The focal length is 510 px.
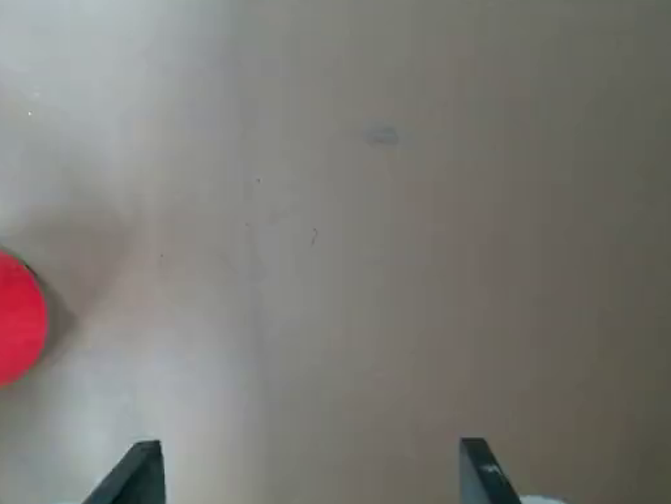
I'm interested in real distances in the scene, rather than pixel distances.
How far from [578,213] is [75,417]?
2.260 ft

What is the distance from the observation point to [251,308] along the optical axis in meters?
0.635

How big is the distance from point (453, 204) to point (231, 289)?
29.4 centimetres

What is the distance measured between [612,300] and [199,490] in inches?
22.73

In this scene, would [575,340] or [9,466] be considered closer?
[575,340]

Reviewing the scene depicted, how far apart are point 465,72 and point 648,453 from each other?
0.526m

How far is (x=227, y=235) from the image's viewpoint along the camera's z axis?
632mm

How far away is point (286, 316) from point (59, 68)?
16.40 inches

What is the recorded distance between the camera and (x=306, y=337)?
0.633 m

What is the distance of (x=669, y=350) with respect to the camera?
0.610m

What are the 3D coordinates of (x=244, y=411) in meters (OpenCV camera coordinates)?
(-0.116, 0.205, 0.642)

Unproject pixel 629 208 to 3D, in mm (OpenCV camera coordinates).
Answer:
(357, -53, 605)

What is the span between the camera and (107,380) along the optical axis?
64.9 cm

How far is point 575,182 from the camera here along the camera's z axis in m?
0.606

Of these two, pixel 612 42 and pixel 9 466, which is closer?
pixel 612 42

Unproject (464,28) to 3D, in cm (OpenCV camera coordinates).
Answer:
(15.3, -26.7, 60.5)

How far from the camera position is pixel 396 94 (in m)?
0.613

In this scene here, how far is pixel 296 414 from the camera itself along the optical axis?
2.094 ft

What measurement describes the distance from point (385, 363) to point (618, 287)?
0.984 feet

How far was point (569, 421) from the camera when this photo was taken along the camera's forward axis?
2.034 feet
